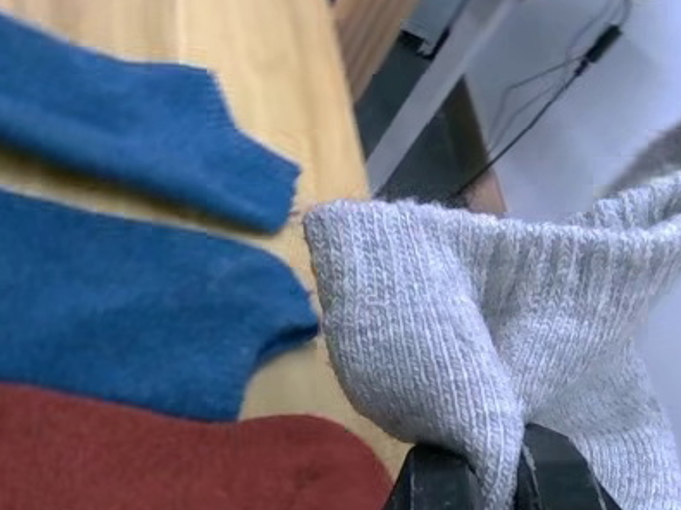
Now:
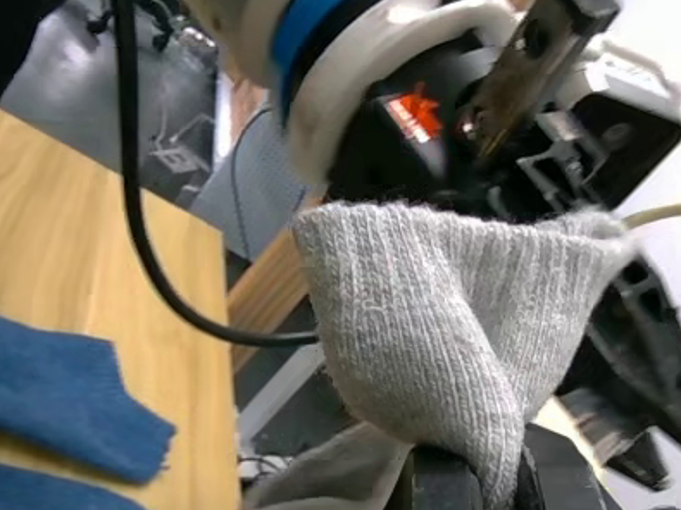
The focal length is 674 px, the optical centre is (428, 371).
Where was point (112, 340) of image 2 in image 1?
[212, 69]
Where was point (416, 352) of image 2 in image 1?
moved
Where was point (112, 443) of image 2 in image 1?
[234, 188]
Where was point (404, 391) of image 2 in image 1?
moved
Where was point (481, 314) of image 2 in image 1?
moved
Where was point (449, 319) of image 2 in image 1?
moved
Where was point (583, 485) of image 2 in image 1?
on the gripper
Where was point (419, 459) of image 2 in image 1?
on the gripper
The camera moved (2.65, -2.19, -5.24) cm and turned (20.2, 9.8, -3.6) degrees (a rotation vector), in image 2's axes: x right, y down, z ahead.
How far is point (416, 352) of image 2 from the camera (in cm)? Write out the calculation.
Match in image 1: it moved, so can't triangulate
Depth by eye ≈ 8.9 cm
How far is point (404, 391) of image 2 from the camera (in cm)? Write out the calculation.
Match in image 1: it moved, so can't triangulate
Depth by eye ≈ 8.9 cm
